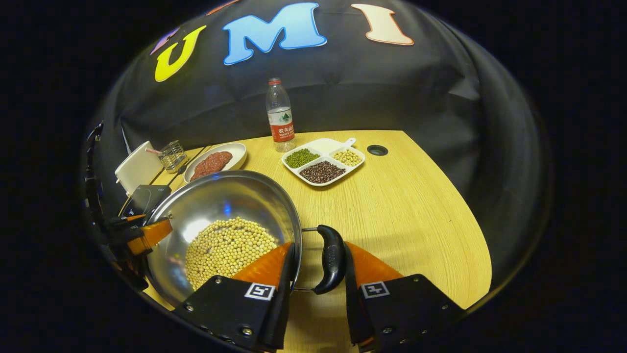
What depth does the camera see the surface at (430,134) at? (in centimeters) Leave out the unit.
43.0
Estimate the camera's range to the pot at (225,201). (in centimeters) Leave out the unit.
23.4
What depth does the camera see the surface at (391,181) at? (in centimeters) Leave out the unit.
27.9
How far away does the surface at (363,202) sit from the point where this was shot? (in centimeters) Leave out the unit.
24.9
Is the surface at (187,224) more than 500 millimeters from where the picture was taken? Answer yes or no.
no
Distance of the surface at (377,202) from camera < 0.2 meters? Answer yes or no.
no
